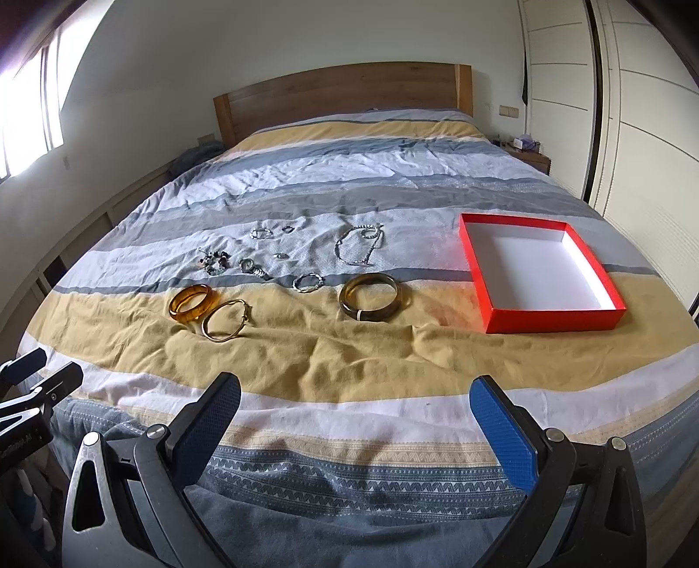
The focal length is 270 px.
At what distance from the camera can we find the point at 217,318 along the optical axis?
12.29 inches

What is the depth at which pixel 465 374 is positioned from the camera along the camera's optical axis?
0.746ft

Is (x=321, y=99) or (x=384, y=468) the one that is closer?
(x=384, y=468)

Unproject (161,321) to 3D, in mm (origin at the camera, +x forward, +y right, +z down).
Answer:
(318, -283, 34)

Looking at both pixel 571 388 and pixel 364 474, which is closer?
pixel 364 474

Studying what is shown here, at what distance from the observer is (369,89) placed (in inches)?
55.31

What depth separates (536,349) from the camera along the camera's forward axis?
23.4 cm

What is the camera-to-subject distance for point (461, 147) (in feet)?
3.263

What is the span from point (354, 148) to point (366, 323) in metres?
0.962

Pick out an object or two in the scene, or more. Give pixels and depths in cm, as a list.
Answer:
- headboard (345, 92): 142.5 cm

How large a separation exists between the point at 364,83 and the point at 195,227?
1564mm

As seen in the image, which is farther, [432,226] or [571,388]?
[432,226]

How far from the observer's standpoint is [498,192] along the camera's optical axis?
1.731 ft

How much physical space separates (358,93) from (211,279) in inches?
67.60

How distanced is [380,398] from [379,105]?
1.867m

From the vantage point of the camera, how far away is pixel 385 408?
21.5 centimetres

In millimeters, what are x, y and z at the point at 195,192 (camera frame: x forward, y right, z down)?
(858, -624, -412)

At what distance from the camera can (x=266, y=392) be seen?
234 millimetres
